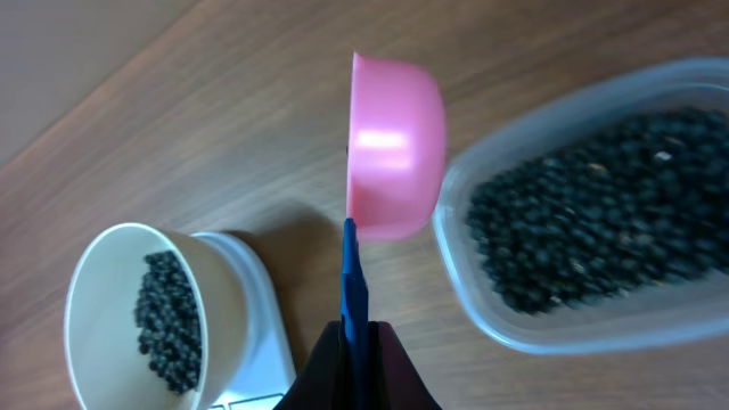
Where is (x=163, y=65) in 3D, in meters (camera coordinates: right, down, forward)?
(-0.232, -0.163, 0.431)

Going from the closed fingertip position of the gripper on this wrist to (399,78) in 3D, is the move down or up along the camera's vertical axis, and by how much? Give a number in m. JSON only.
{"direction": "up", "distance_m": 0.077}

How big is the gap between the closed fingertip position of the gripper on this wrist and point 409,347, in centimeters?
21.0

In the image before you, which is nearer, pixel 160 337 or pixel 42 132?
pixel 160 337

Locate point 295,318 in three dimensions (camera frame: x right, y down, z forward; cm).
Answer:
(-5.9, 10.3, 33.3)

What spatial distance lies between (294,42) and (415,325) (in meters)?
0.276

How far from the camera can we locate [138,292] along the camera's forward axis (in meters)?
0.342

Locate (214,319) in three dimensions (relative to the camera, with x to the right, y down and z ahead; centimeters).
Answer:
(-9.9, 7.8, 25.0)

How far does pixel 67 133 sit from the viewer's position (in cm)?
51.4

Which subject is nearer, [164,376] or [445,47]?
[445,47]

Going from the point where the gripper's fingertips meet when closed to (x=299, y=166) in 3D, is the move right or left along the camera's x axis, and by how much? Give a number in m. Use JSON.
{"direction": "left", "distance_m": 0.056}

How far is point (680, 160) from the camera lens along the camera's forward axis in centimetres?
18.7

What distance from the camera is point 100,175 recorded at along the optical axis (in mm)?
474

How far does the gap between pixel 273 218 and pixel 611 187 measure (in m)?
0.266

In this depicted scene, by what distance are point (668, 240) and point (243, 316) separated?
0.924 feet

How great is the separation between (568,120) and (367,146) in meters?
0.128

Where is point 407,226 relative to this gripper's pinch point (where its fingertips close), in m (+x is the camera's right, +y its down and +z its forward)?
(0.016, -0.027, 0.031)

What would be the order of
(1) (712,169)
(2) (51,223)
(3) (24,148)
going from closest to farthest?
1. (1) (712,169)
2. (2) (51,223)
3. (3) (24,148)

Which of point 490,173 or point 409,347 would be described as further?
point 409,347

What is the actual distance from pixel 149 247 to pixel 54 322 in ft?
1.064

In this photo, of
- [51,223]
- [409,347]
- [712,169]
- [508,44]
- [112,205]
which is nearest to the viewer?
[712,169]

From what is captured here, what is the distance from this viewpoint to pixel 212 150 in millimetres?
389

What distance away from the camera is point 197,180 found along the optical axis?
396 mm

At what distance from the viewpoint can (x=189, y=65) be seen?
0.411 m

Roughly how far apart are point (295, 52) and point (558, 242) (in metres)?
0.276

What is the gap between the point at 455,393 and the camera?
0.885 ft

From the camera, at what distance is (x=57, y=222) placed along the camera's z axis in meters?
0.513
